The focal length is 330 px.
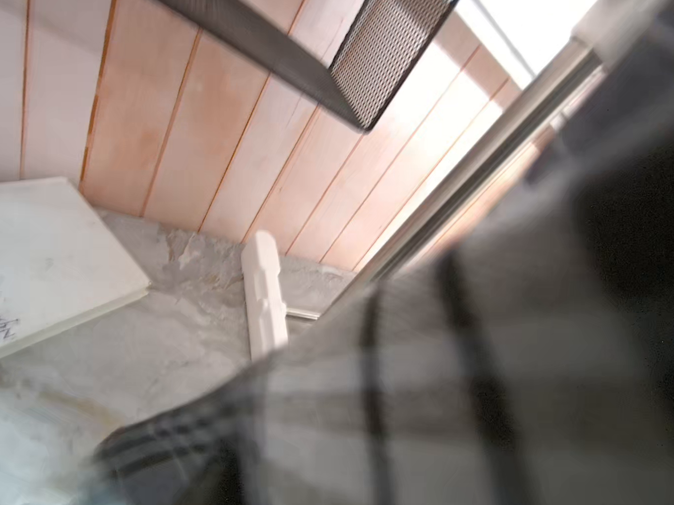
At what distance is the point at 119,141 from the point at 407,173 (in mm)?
366

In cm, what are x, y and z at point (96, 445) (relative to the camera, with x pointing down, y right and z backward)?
(13.8, -18.2, -24.7)

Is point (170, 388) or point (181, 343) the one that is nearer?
point (170, 388)

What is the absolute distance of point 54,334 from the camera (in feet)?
0.91

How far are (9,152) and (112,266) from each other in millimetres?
145

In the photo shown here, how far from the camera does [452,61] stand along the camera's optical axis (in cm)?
41.3

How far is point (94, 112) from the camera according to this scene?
0.33 meters

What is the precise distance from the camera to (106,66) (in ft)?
1.03

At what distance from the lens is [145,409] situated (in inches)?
11.05

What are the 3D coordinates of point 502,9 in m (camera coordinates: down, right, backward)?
(-0.251, 0.184, -0.380)

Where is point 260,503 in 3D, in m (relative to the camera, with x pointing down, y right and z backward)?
(0.051, -0.017, -0.071)

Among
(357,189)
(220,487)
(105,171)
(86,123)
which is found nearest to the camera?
(220,487)

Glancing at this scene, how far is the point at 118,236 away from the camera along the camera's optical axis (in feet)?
1.22

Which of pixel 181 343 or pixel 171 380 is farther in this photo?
pixel 181 343

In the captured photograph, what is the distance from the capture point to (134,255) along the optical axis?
1.208 ft

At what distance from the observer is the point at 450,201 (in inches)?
8.16

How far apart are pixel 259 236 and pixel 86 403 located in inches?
9.59

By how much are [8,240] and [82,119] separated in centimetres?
12.5

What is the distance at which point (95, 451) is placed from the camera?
243mm

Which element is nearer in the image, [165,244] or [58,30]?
[58,30]

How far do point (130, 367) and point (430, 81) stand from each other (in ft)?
1.44

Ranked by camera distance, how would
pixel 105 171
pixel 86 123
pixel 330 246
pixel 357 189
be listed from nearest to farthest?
pixel 86 123 → pixel 105 171 → pixel 357 189 → pixel 330 246

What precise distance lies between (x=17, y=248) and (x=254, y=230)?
0.25 meters
